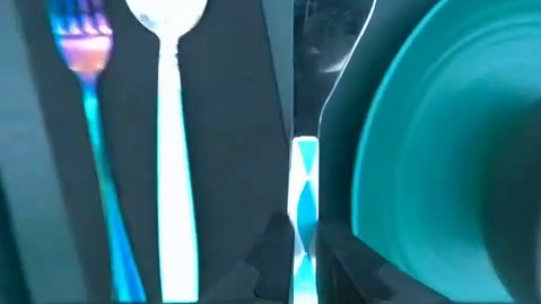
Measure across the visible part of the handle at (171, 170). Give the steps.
Actual span: about 1.7 cm
Edges: (157, 171), (189, 170)
Span in pixels = sqrt((189 - 157)^2 + (171 - 170)^2) = 32 px
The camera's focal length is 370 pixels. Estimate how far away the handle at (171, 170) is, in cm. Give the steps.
Depth = focal length * actual span / span in pixels = 370 * 1.7 / 32 = 19.7 cm
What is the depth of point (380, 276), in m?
0.069
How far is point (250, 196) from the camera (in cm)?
20.5
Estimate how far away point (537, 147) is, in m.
0.153
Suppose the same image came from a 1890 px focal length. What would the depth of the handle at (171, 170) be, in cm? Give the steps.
Depth = focal length * actual span / span in pixels = 1890 * 1.7 / 32 = 100.4 cm
